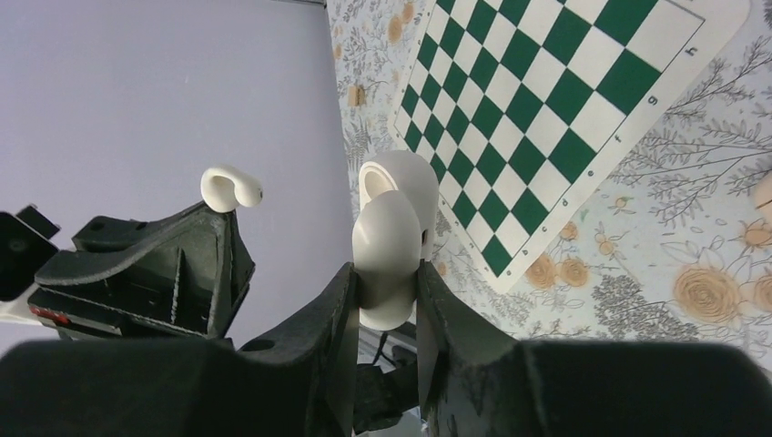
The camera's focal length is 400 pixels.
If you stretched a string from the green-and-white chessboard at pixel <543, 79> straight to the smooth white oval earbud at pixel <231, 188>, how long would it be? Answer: I'd say 31.9 cm.
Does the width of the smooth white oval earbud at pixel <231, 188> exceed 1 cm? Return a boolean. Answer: true
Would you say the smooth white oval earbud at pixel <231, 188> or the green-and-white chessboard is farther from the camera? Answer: The more distant is the green-and-white chessboard.
